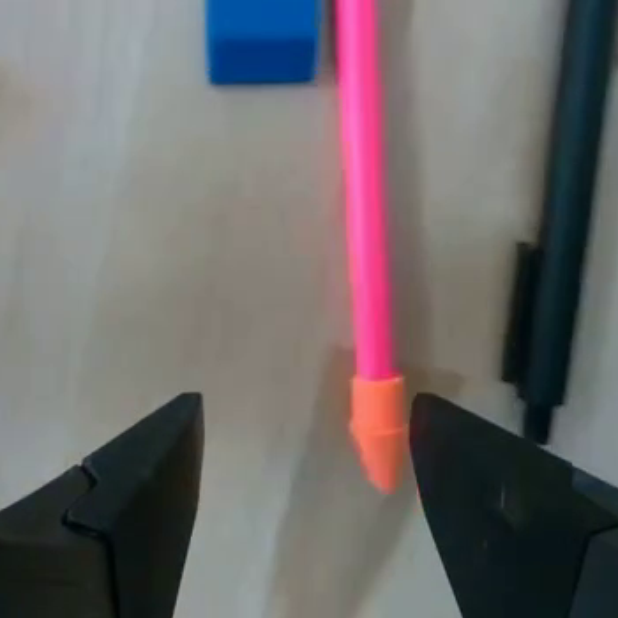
Operator: The blue eraser at <263, 32> — left of the gripper or not? Reply YES or NO.
Robot: YES
Operator: The pink pencil — left of the gripper or not? Reply YES or NO.
Robot: NO
Operator: Depth reading at the blue eraser at <263, 32>? Answer in a sentence.
Robot: The camera depth at the blue eraser at <263, 32> is 4.3 inches.
Operator: What advance is still needed to bring the fingertips level with the pink pencil? Answer in a sentence.
Robot: The pink pencil lies ahead of the gripper tips, along the gripper axis, by 0.4 inches.
